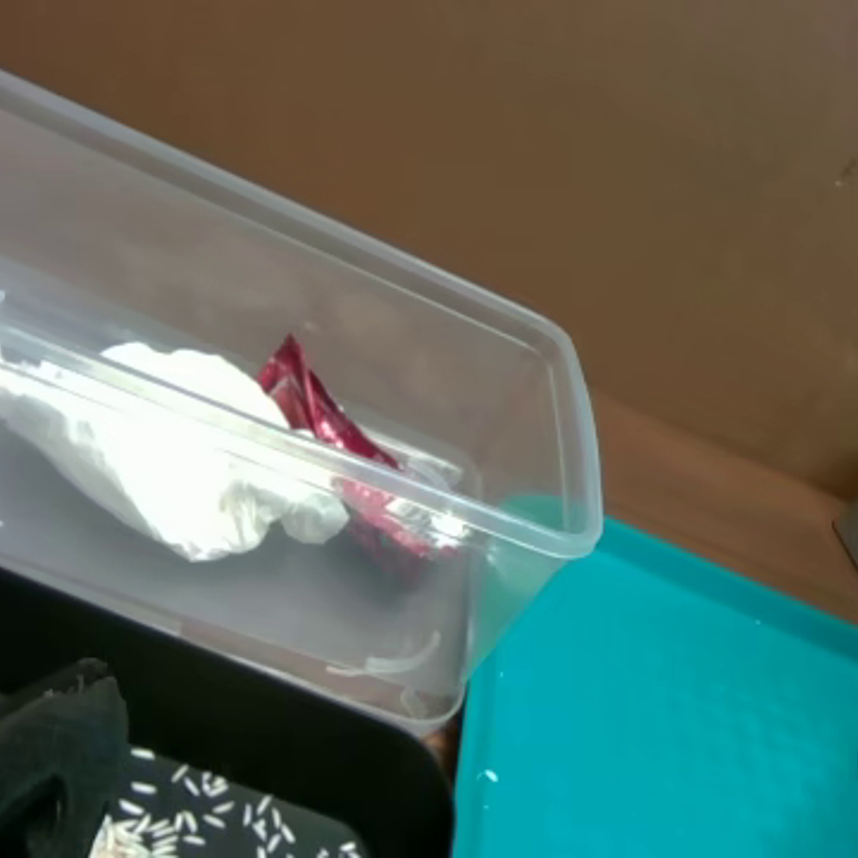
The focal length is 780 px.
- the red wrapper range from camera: 0.250 metres
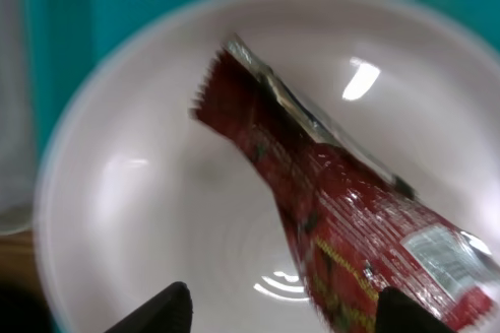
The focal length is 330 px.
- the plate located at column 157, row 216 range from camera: 0.129 metres
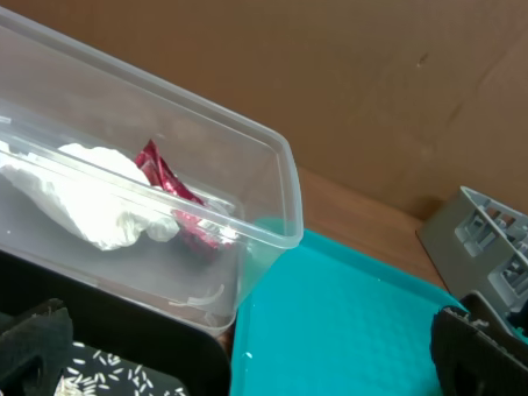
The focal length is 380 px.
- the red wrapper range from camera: 0.248 metres
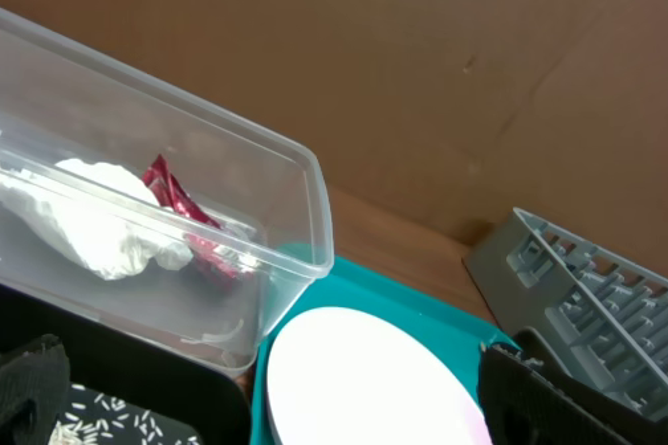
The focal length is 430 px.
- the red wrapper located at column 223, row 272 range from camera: 0.250 metres
